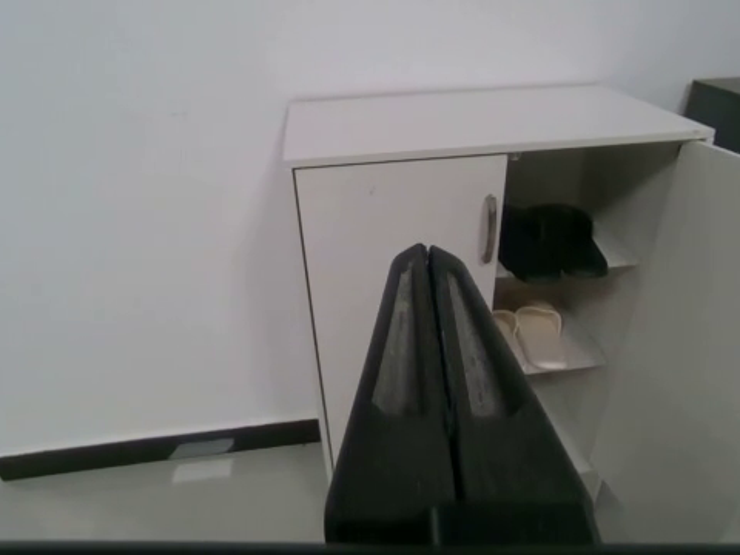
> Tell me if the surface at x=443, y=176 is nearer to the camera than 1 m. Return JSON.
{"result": true}
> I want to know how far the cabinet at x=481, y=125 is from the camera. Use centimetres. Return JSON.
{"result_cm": 63.4}
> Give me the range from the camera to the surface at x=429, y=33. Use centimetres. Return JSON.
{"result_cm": 73.4}
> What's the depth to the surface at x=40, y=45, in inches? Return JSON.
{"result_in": 27.2}
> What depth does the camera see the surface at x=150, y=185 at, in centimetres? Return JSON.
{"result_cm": 81.0}
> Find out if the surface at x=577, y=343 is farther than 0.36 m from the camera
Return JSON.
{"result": true}
